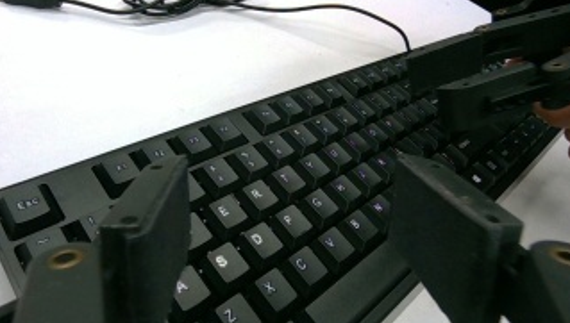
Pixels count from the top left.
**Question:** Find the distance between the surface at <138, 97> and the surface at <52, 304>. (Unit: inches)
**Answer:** Close to 7.3 in.

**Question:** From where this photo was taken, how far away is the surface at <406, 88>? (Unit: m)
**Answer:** Somewhere near 0.288 m.

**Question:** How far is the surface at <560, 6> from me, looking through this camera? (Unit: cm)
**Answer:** The depth is 22.0 cm.

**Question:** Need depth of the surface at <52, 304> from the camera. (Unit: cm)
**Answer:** Around 5.8 cm.

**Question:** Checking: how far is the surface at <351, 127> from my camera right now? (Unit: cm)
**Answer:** 23.5 cm.

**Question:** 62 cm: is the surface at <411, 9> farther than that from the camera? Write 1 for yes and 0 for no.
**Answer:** 0

